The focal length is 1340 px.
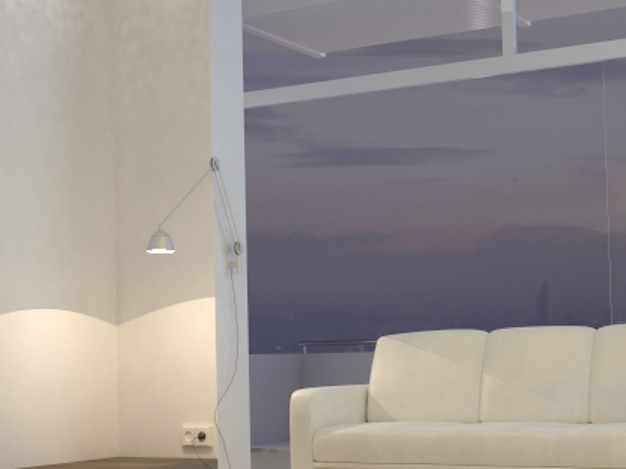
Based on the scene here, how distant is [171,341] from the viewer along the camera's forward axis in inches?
307

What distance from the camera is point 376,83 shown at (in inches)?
400

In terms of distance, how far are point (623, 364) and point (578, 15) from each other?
971cm

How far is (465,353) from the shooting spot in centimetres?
695

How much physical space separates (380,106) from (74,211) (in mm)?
7280

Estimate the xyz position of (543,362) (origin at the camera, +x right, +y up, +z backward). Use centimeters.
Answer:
(116, -64, -670)

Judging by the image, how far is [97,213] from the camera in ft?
26.0

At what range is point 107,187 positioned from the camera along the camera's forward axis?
8.02 metres

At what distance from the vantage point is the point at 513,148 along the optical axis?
48.6 feet

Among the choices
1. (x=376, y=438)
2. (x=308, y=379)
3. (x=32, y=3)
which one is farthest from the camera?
(x=308, y=379)

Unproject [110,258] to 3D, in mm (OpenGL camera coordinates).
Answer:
(-1210, -146, -7994)

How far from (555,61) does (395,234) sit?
5.21 metres

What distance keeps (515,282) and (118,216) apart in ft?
24.5

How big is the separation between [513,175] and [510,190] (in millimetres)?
171

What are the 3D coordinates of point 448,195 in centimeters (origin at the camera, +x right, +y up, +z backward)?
(148, 42, -1463)

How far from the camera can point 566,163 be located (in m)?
14.9

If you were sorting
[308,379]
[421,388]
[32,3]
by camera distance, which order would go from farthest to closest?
1. [308,379]
2. [32,3]
3. [421,388]

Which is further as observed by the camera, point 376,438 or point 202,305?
point 202,305

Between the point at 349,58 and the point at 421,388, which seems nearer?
the point at 421,388

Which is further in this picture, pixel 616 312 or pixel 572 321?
pixel 572 321

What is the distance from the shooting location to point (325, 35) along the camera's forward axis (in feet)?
38.0

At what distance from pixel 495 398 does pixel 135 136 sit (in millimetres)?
2751

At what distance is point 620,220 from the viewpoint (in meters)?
9.18
